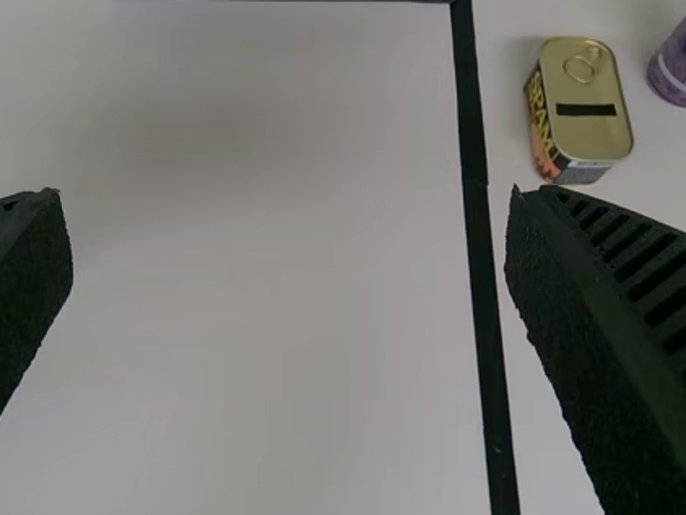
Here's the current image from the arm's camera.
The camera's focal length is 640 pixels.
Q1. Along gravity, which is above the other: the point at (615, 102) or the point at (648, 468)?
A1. the point at (648, 468)

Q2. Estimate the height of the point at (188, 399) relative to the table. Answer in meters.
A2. about 0.000 m

